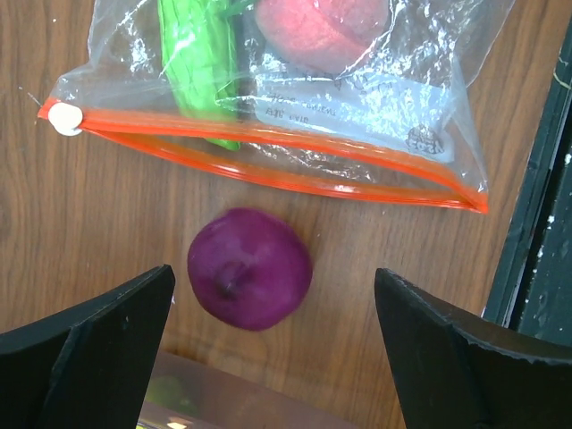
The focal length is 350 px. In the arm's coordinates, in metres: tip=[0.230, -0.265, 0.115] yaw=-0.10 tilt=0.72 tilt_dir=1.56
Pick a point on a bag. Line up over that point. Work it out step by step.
Bag: pixel (323, 97)
Going straight down, the gripper lands at: (284, 246)
Error right in the image ≈ 0.023 m
Error up in the image ≈ 0.094 m
Image right, in the arm's axes = (cos(yaw), sin(yaw)) = (cos(-0.10), sin(-0.10)) = (0.995, -0.100)
Image up, in the arm's axes = (-sin(yaw), cos(yaw)) = (0.100, 0.995)
Move = error right × image right + error up × image up = 0.023 × (0.995, -0.100) + 0.094 × (0.100, 0.995) = (0.032, 0.091) m
New position = tip + move = (0.230, -0.265) + (0.032, 0.091) = (0.262, -0.174) m
Distance to move = √(0.032² + 0.091²) = 0.096 m
Lined up before moving (within 0.02 m)? 0.096 ≥ 0.02, so no
